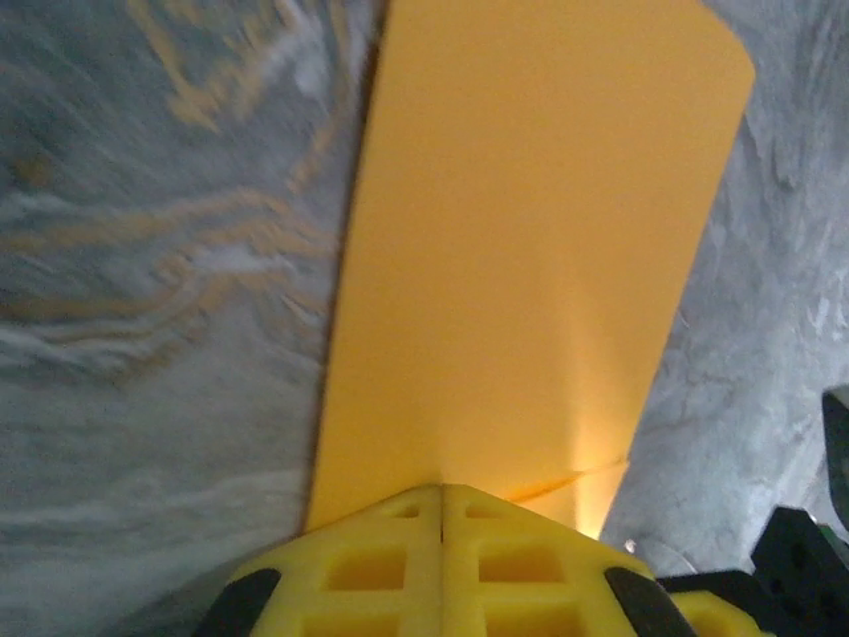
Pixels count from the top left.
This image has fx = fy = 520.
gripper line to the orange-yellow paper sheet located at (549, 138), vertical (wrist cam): 6.2 cm up.
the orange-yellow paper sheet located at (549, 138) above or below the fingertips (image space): Above.
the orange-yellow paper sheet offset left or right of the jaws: 1.8 cm right.
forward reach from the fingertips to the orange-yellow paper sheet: 2.2 cm.
